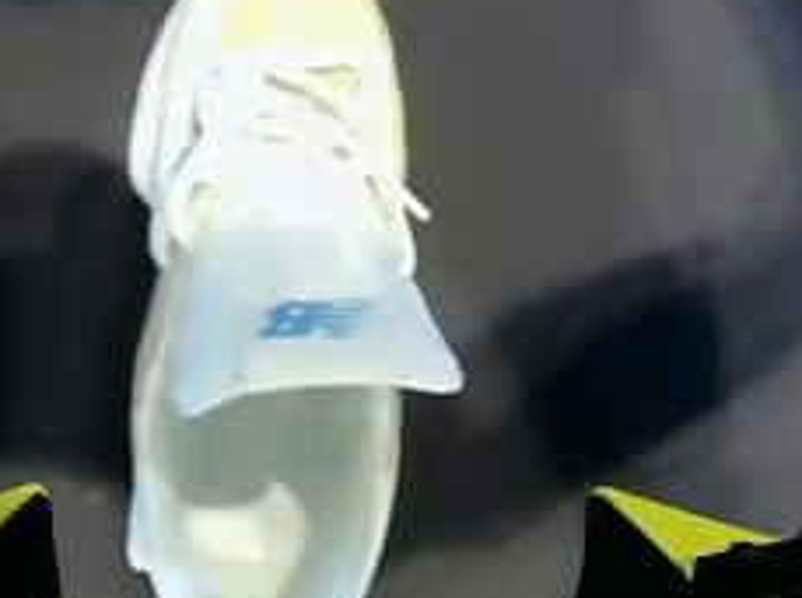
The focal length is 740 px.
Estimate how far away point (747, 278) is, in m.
0.381
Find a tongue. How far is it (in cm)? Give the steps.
Pixel: (288, 305)
Edges: (177, 321), (421, 300)
Size in pixels = √((421 − 177)² + (321 − 300)²) = 245 px
Actual size ≈ 6.2 cm
Depth = focal length × actual size ÷ size in pixels = 740 × 6.2 ÷ 245 = 18.7 cm
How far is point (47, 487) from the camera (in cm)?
29.2
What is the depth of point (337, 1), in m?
0.264
